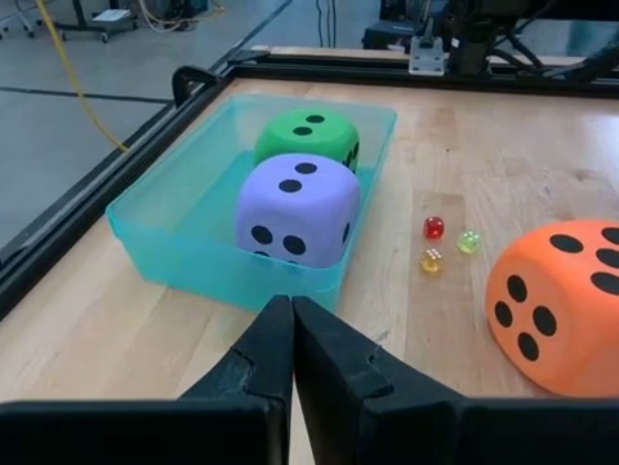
With the camera as the reference point, is the orange die at <573, 289> farther or closer than the translucent teal tray at <172, 213>? Return JSON.
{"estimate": "closer"}

To end up at the orange die at <573, 289>, should the translucent teal tray at <172, 213> be nudged left or right? Return JSON.
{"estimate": "right"}

Destination is the green die at <312, 131>. Moving the orange die at <573, 289> there: closer to the camera or farther from the camera? Return JSON.
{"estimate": "farther"}

To be placed on the orange die at <573, 289>, does the green die at <312, 131> have to go down or up in the frame? Return JSON.
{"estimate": "down"}

Which direction, right or left, would a robot push the translucent teal tray at <172, 213> to get it to the green die at <312, 131>? Return JSON.
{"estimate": "right"}

